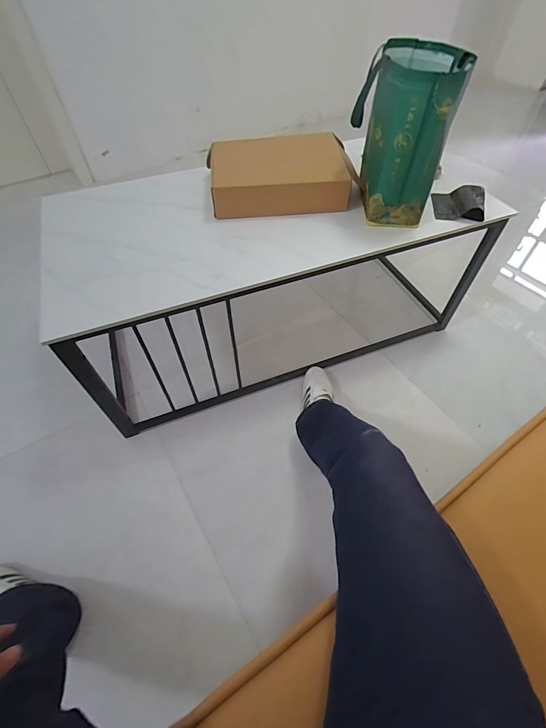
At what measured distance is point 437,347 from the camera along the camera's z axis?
4.024 ft

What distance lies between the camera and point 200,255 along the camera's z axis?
2.627ft

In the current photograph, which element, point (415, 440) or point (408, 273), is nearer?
point (415, 440)

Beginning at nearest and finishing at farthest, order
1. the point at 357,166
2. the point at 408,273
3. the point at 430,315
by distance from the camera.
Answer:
the point at 357,166
the point at 430,315
the point at 408,273

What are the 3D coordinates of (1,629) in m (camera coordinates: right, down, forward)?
(-0.311, 0.304, 0.387)

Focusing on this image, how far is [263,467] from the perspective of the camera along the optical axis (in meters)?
0.980

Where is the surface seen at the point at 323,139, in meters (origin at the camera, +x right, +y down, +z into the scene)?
(0.138, -0.614, 0.926)

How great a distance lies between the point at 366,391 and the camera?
109.6 centimetres

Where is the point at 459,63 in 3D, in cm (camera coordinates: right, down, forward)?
(40.9, -65.8, 74.1)

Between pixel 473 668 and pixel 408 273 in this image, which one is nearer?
pixel 473 668

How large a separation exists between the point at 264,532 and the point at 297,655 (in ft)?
1.381

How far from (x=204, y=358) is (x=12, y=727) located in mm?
667

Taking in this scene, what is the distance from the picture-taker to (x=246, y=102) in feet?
7.039

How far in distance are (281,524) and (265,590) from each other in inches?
5.98

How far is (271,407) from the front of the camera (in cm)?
105.5

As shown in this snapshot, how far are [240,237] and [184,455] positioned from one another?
24.07 inches

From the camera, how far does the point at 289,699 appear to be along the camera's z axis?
427mm

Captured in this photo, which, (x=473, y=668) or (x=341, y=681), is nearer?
(x=473, y=668)

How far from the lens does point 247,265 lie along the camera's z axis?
79.5 centimetres

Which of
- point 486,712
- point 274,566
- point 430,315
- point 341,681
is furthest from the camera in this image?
point 430,315

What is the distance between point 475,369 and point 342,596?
3.059 feet

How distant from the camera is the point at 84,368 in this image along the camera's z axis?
2.431ft

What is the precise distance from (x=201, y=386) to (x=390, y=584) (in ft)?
2.189
